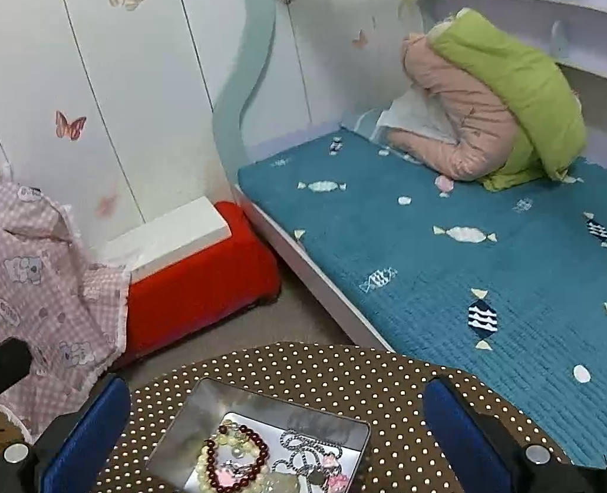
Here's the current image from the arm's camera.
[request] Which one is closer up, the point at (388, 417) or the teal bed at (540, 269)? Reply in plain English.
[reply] Going with the point at (388, 417).
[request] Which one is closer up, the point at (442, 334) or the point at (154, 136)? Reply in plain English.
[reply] Going with the point at (442, 334).
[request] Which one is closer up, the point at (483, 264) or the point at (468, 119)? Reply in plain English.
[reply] Going with the point at (483, 264).
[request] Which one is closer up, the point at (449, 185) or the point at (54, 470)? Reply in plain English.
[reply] Going with the point at (54, 470).
